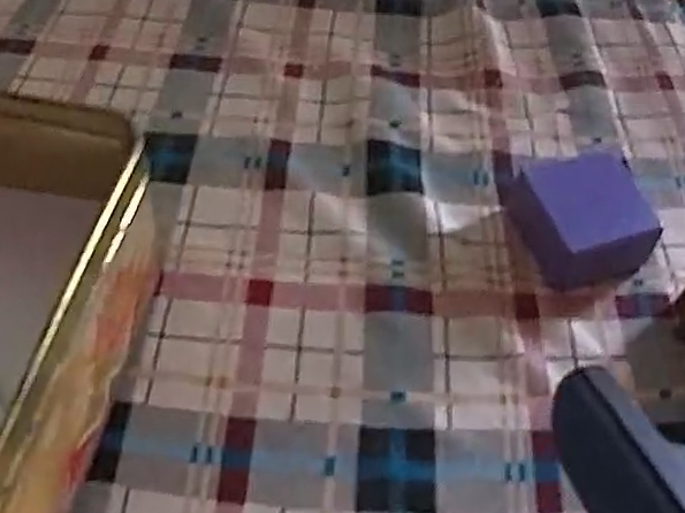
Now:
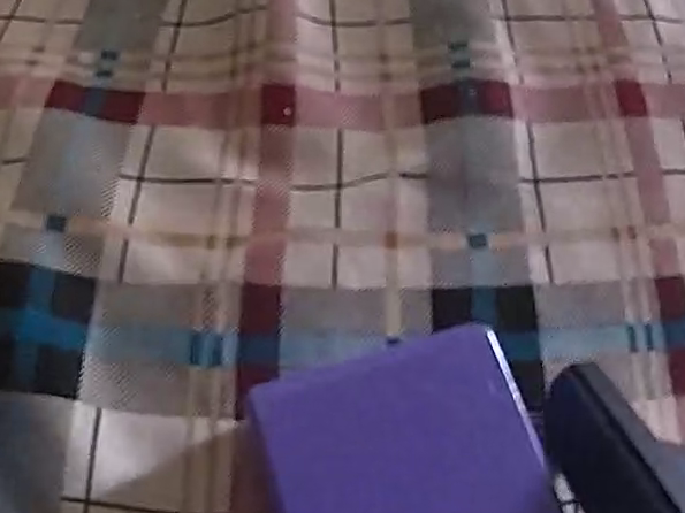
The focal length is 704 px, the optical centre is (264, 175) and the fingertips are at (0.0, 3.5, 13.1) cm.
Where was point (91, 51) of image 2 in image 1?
[385, 53]
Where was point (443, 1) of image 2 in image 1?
[565, 35]
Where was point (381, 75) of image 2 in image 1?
[538, 70]
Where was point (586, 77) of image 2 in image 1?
[641, 72]
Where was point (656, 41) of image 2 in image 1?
[677, 55]
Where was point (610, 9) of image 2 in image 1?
[651, 40]
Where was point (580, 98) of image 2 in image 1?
[639, 81]
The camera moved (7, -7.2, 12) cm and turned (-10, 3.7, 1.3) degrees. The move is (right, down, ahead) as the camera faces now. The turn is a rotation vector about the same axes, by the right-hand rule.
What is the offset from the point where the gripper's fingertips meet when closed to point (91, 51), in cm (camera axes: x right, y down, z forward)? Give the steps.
Same point in image 1: (385, 53)
Lens distortion: small
Corrected for the turn = (385, 53) rotated by (10, -3.7, -1.3) degrees = (339, -80)
Shift in x = 339 - 91 = 248 px
Pixels from centre = 339 - 264 = 75 px
Depth = (focal length * move right - pixels from centre * move ahead) / shift = (704 * 7 - 75 * 12) / 248 = (4928 - 900) / 248 = 4028 / 248 = 16.2 cm
Right of the camera = (x - centre x) * depth / focal length = (91 - 264) * 16.2 / 704 = -4.0 cm
Down from the camera = (y - centre y) * depth / focal length = (51 - 175) * 16.2 / 704 = -2.9 cm
From the fingertips = (right, down, depth) - fingertips = (-4.0, -2.9, 16.2) - (0.0, 3.5, 13.1) = (-4.0, -6.4, 3.1) cm
Between the fingers? no
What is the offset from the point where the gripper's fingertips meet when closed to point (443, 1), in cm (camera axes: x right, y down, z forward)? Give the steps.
Same point in image 1: (565, 35)
Lens distortion: too large to triangulate
Estimated depth ~ 15.7 cm
Right of the camera ~ 4.2 cm
Down from the camera ~ -4.0 cm
From the fingertips = (right, down, depth) - fingertips = (4.2, -4.0, 15.7) - (0.0, 3.5, 13.1) = (4.2, -7.5, 2.6) cm
Between the fingers? no
